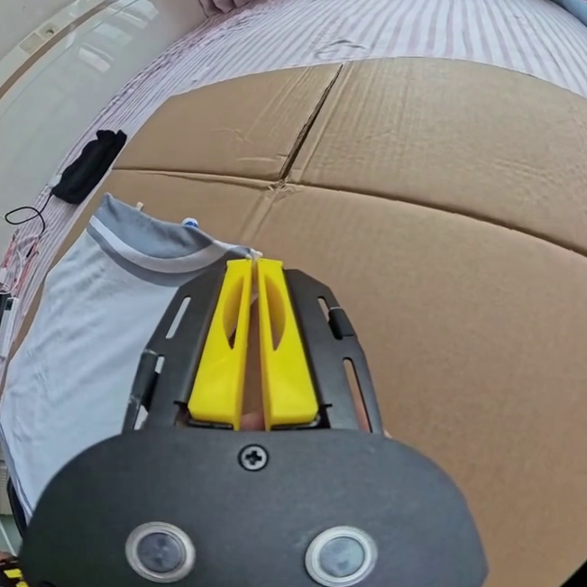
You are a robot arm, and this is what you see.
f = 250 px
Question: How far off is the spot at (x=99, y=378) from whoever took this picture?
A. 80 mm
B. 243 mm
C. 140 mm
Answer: B

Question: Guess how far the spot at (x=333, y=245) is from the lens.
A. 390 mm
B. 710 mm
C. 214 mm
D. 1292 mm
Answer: C

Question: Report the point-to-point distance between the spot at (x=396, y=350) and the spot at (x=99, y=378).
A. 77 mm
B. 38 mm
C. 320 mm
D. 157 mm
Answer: C

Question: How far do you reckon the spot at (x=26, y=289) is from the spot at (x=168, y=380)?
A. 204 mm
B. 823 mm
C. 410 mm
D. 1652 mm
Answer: B

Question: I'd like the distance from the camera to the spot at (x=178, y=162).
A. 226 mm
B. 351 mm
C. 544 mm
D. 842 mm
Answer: B

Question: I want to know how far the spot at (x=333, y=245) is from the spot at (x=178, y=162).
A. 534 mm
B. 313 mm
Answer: B

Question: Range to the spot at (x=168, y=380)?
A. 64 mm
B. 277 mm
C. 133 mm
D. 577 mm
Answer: A

